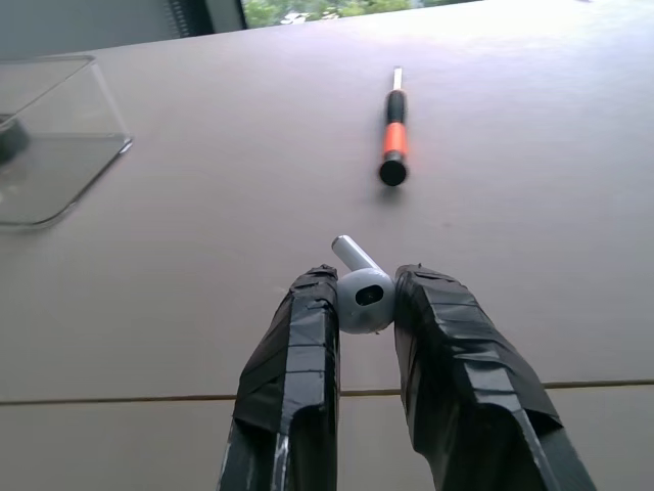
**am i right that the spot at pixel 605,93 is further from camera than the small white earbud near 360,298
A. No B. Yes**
B

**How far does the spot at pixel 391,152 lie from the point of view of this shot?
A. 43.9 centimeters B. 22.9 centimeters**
B

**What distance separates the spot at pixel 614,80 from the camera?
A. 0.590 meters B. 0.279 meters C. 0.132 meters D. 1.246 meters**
B

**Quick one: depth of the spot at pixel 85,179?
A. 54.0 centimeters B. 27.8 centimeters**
B

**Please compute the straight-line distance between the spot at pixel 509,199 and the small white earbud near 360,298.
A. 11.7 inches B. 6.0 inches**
B

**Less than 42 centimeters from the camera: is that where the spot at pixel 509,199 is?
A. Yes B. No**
A

